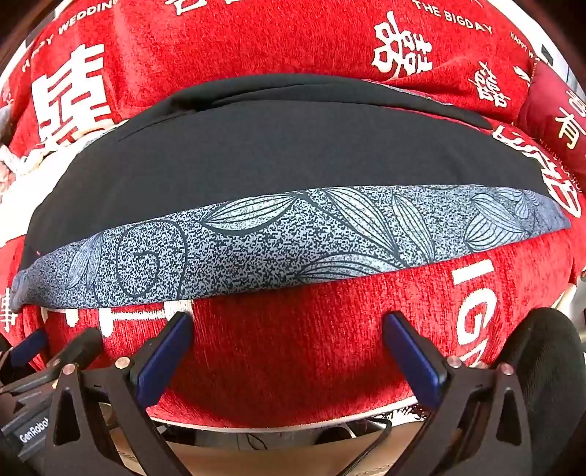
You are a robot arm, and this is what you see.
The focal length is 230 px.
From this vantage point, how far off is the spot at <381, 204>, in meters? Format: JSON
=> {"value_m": 0.116}
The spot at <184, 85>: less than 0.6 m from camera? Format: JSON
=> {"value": true}
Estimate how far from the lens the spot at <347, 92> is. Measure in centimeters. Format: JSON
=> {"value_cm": 21.7}
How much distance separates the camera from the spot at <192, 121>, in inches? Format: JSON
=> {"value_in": 6.9}
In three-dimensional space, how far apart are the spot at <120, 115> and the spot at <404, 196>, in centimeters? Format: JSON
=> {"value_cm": 60.6}
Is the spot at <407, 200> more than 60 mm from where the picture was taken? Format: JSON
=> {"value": true}
